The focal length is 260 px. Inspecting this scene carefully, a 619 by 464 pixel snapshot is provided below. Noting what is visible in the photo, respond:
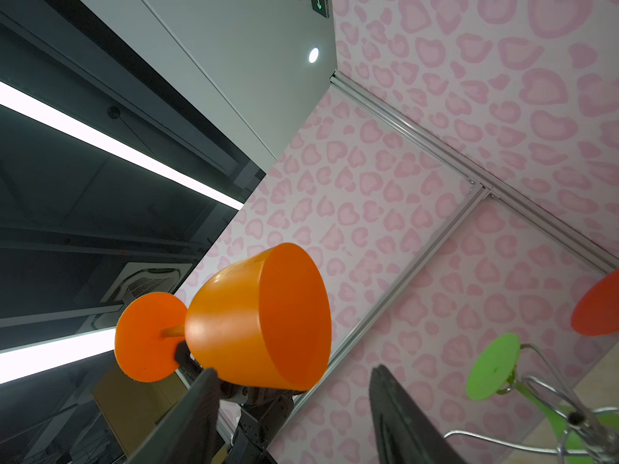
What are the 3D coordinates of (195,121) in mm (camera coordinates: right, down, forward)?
(-1113, -1004, 2448)

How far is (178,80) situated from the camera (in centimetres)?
161.0

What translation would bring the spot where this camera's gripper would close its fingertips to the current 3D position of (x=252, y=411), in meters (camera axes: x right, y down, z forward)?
(-0.078, 0.198, 0.285)

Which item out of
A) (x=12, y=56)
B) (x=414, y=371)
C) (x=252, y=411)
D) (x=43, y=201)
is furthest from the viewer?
(x=43, y=201)

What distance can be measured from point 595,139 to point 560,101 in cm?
8.5

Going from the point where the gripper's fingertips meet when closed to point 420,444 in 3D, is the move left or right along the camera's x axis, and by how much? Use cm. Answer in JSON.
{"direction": "right", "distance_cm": 3.4}

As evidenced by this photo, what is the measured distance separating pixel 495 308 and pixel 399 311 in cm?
24.0

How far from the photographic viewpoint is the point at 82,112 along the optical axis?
1.926 m

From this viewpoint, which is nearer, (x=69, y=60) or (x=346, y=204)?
(x=346, y=204)

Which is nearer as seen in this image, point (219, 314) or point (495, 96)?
point (219, 314)

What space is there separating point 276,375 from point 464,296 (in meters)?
0.733

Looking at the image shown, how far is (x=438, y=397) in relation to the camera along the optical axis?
728 mm

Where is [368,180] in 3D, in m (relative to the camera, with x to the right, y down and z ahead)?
(0.182, -0.150, 0.833)

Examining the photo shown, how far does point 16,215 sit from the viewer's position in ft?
6.467

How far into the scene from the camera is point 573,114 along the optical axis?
1.532 feet

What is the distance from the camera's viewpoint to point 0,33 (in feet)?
4.510

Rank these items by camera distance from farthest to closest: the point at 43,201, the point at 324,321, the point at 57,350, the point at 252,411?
1. the point at 43,201
2. the point at 57,350
3. the point at 252,411
4. the point at 324,321

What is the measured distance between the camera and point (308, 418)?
0.786 metres

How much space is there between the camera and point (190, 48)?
1538 millimetres

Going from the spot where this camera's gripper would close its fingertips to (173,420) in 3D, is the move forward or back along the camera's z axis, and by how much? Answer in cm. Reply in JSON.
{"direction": "back", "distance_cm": 2.8}

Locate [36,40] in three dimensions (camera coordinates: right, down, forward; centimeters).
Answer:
(-151.3, -99.5, 133.6)

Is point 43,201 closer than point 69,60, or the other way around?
point 69,60

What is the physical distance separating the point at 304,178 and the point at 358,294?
39.4 cm

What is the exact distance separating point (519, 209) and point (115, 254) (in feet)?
8.845

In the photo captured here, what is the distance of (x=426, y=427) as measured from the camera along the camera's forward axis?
67mm

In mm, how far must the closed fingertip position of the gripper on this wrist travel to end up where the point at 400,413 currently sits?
40

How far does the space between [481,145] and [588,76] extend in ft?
0.868
